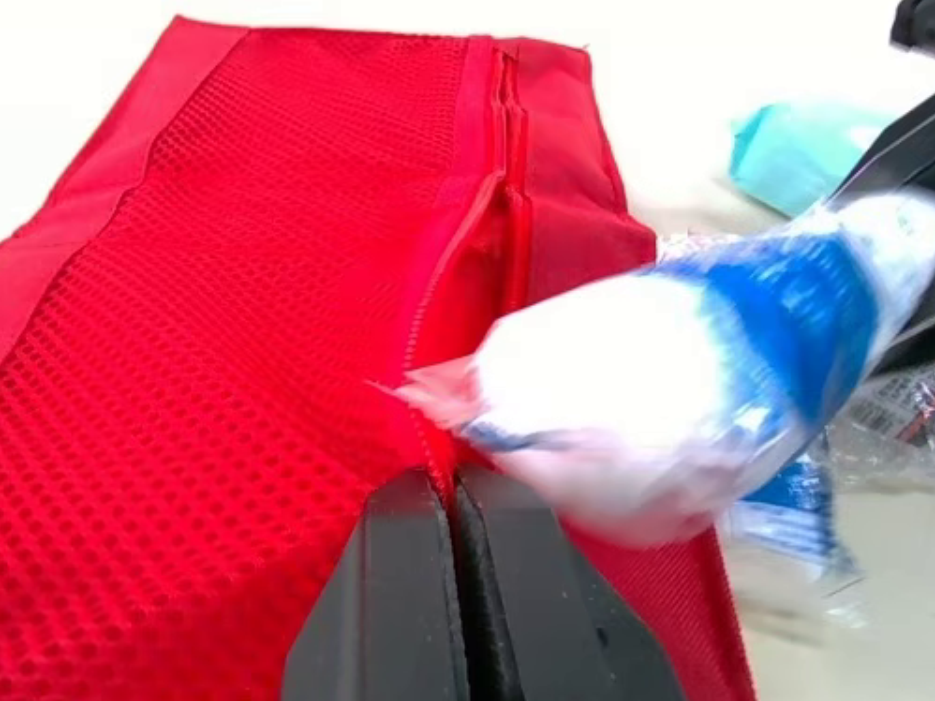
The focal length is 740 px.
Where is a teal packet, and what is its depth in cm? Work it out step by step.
Position in the image: (797, 150)
Endpoints: (754, 198), (830, 101)
Apparent size = sqrt((830 - 754)^2 + (198 - 101)^2) = 123 px
Actual size: about 4.0 cm
Depth = focal length * actual size / apparent size = 740 * 4.0 / 123 = 24.1 cm
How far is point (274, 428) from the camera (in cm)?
12.0
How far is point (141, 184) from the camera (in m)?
0.188
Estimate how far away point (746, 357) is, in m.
0.101
